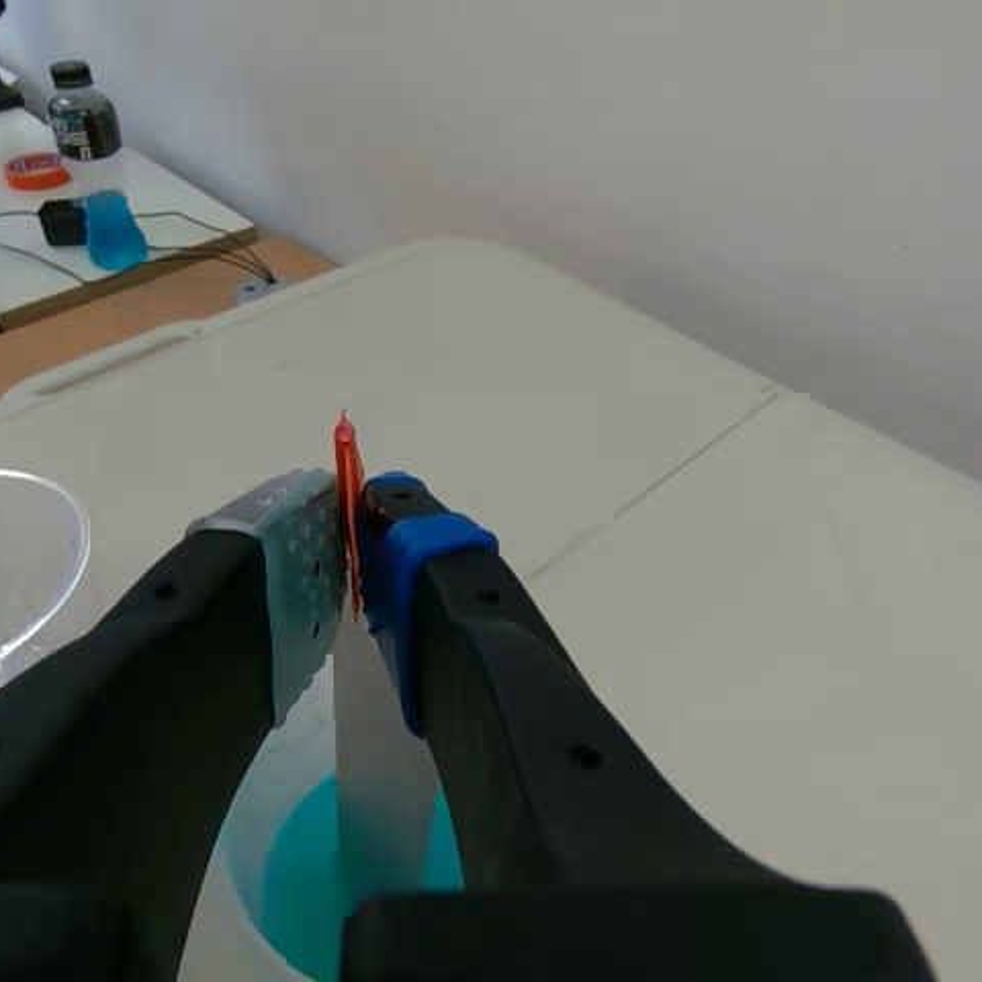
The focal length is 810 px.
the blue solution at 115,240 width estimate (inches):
2.3
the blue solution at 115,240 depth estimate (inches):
37.1
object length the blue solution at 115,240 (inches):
3.5
